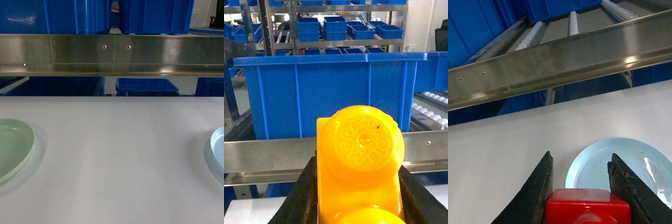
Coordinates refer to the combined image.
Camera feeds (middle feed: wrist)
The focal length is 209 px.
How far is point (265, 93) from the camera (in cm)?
38.4
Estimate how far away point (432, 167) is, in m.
0.471
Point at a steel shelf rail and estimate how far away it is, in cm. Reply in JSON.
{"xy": [287, 154], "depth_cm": 42.2}
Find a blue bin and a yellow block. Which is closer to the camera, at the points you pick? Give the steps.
Blue bin: at (333, 88), depth ≈ 39.1 cm
Yellow block: at (362, 170), depth ≈ 6.6 cm
Compare the depths: 6.6 < 39.1
Closer to the camera: yellow block
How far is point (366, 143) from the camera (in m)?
0.068
